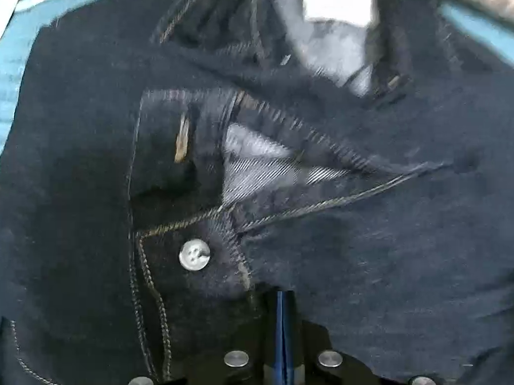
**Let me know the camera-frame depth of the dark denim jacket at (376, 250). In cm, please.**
The depth is 14.5 centimetres.

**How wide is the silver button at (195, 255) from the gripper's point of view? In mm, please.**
Somewhere near 15 millimetres.

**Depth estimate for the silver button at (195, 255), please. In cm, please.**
The silver button at (195, 255) sits about 13.2 centimetres away.

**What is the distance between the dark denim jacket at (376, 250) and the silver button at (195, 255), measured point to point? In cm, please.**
Just about 8.7 centimetres.

